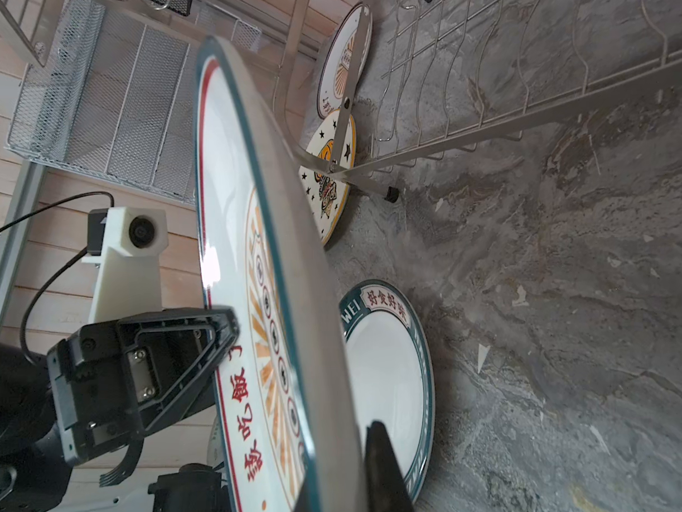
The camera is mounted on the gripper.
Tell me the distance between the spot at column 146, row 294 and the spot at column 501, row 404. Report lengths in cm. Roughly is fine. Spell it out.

twenty-five centimetres

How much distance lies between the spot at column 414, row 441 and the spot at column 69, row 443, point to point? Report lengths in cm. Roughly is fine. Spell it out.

twenty-three centimetres

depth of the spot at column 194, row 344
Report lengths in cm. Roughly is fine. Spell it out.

twenty-four centimetres

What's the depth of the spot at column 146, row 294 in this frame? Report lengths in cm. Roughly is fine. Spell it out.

twenty-seven centimetres

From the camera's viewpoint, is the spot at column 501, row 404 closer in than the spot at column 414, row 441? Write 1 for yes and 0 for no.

1

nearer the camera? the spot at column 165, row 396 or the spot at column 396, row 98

the spot at column 165, row 396

